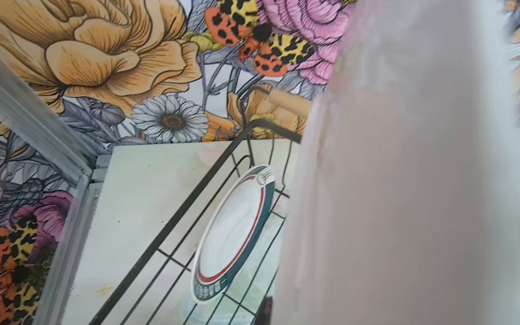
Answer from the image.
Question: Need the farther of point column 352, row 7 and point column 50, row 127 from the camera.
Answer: point column 50, row 127

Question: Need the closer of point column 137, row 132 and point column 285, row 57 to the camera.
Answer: point column 285, row 57

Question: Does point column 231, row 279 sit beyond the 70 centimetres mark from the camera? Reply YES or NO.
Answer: NO

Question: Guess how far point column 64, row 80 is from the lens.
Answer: 41.7 centimetres

